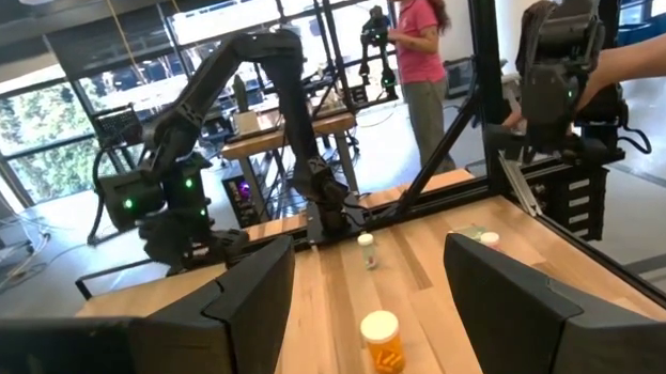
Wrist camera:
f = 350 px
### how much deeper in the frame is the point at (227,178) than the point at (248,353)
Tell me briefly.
Around 2.58 meters deeper.

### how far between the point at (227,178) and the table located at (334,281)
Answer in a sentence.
That's roughly 2.20 meters.

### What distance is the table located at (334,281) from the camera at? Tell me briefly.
Looks like 0.62 meters.

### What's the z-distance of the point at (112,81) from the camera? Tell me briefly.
Depth: 3.68 meters.

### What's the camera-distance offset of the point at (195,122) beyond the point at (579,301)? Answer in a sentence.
The point at (195,122) is farther by 0.45 meters.

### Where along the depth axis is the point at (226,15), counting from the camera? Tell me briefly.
3.55 meters, roughly.

